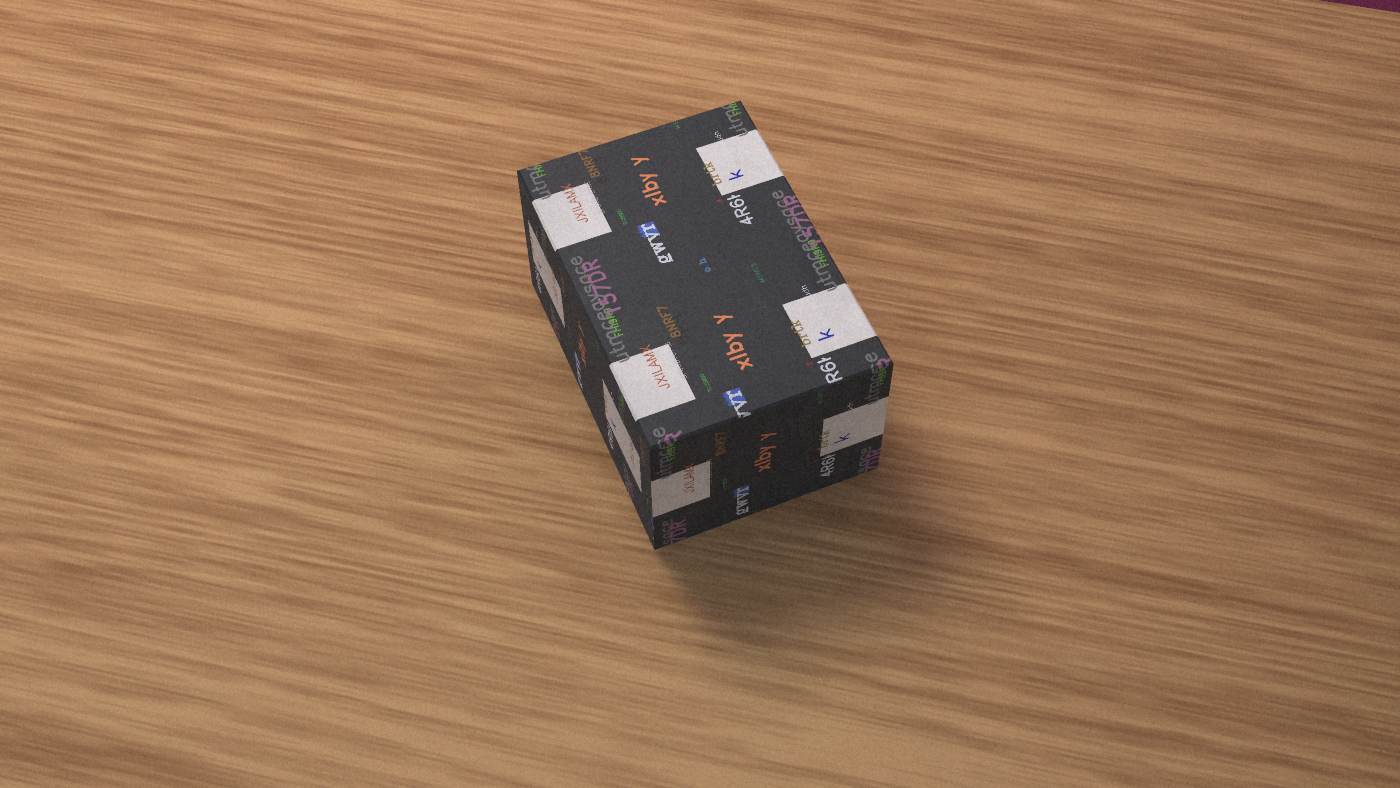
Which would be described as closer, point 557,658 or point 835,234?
point 557,658

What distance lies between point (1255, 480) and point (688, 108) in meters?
0.25

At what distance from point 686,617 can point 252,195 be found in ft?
0.77

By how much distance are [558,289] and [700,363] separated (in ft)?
0.22

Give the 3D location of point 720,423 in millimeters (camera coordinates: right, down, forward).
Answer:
(6, 9, 523)

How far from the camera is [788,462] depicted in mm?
558

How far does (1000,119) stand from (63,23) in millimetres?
369

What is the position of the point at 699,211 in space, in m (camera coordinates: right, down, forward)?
(0.000, -0.058, 0.567)

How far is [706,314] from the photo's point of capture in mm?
545

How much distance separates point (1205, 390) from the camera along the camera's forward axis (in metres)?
0.60

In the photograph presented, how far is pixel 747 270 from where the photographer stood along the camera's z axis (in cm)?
55.4

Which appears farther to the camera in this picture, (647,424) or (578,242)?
(578,242)

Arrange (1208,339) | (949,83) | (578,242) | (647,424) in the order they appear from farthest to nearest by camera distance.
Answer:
(949,83) > (1208,339) > (578,242) > (647,424)

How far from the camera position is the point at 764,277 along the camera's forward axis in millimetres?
553

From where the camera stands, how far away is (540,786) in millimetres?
526

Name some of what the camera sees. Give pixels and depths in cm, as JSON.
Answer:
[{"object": "box", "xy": [704, 322], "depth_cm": 54.3}]

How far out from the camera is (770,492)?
0.57 m

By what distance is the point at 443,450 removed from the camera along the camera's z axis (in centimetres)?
59.1
